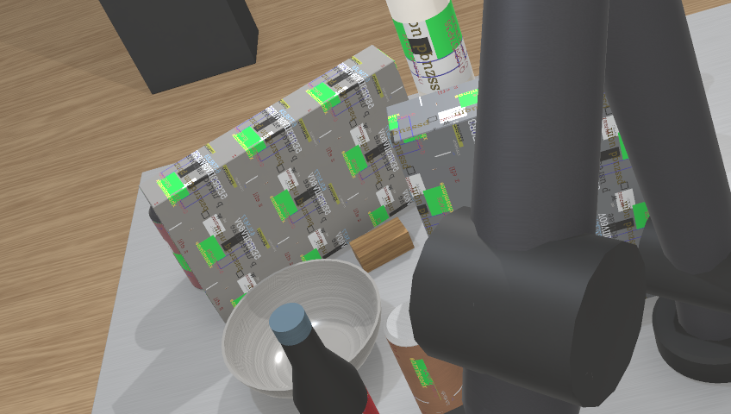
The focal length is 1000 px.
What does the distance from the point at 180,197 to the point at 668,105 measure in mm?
548

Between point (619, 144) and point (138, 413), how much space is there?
0.59 meters

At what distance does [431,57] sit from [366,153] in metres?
0.18

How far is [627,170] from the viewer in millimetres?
879

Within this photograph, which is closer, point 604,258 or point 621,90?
point 604,258

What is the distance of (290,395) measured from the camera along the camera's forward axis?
0.98m

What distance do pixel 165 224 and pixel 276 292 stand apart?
0.14 metres

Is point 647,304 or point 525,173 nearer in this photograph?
point 525,173

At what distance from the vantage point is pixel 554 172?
488 millimetres

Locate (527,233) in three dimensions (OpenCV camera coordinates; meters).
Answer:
(0.079, 0.013, 0.488)

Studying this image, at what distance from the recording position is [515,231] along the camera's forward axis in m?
0.49

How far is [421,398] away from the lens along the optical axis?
3.024 ft

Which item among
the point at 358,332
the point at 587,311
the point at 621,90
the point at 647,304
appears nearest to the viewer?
the point at 587,311

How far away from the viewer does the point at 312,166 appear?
3.630 feet

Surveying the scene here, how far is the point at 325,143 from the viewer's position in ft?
3.61

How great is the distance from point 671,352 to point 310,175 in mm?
430

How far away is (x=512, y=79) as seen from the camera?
0.49m

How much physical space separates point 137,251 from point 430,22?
47.8 centimetres

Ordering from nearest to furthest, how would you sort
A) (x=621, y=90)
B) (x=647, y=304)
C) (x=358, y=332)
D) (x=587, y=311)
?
(x=587, y=311)
(x=621, y=90)
(x=647, y=304)
(x=358, y=332)

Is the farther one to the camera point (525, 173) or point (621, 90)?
point (621, 90)

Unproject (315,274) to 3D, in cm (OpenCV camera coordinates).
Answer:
(-5.5, 7.4, 109.9)

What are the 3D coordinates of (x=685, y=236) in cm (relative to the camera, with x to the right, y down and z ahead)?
(25.1, 2.3, 78.6)

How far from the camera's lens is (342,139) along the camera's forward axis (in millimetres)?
1109
